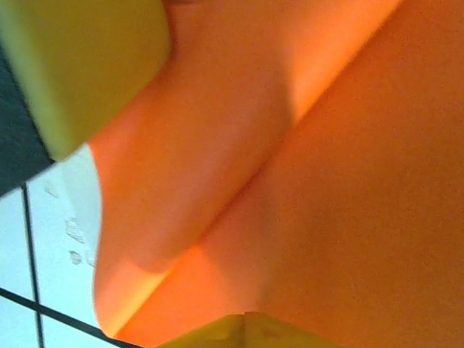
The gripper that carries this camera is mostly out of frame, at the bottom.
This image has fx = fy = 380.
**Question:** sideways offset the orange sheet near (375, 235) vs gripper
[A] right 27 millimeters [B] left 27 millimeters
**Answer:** [A] right 27 millimeters

